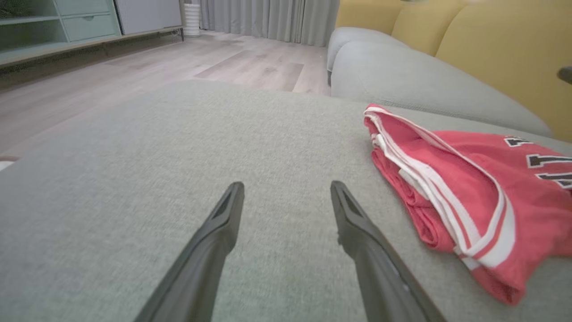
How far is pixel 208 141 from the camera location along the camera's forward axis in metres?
0.24

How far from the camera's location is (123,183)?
0.19 metres

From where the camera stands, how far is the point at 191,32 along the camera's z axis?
2.65 meters

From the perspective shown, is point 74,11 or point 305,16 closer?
point 74,11

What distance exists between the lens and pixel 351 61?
0.93m

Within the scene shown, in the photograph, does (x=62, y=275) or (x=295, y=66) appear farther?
(x=295, y=66)

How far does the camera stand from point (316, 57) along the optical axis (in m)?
2.46

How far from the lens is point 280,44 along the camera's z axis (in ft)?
9.53

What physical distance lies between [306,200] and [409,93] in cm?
54.2

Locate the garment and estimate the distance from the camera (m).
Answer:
(468,196), 0.170 m

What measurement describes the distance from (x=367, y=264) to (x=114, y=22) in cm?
229.4

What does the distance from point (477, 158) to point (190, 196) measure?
26.7cm

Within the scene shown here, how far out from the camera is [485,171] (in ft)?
0.60

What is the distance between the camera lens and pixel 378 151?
0.23m

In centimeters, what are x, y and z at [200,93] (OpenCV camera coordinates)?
(-14.4, -13.0, 36.5)

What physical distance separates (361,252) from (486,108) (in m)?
0.72

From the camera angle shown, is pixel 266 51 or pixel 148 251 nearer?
pixel 148 251

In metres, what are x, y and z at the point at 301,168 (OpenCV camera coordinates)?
(0.015, -0.002, 0.217)
